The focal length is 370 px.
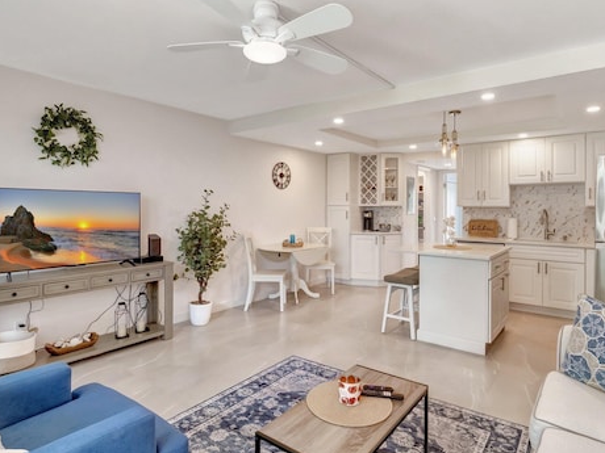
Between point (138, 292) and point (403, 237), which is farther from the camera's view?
point (403, 237)

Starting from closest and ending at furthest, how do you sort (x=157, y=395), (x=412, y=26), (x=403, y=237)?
1. (x=412, y=26)
2. (x=157, y=395)
3. (x=403, y=237)

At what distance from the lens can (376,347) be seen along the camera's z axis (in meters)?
3.58

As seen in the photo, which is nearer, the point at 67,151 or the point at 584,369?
the point at 584,369

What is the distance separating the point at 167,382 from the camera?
9.37 ft

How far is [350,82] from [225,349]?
268 centimetres

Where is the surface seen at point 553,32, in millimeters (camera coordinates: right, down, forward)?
(1574, -1226, 2302)

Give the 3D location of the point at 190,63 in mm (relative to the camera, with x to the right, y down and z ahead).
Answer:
(-867, -1258, 2834)

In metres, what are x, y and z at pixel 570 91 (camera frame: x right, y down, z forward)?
(2.15, -1.09, 2.95)

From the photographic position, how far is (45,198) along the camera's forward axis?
308 cm

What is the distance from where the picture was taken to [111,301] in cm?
371

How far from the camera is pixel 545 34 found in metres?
2.34

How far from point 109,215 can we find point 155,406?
182cm

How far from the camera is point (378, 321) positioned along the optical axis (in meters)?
4.40

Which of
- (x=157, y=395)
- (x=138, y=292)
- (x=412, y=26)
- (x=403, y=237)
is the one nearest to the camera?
(x=412, y=26)

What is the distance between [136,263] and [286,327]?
1704mm

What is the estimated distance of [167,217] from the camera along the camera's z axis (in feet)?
13.7

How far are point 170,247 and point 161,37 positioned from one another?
2402 millimetres

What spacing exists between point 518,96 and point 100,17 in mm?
3156

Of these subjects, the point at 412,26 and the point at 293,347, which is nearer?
the point at 412,26

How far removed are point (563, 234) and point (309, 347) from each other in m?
3.80

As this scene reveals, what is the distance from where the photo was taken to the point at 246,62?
281 centimetres

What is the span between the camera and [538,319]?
14.7 ft
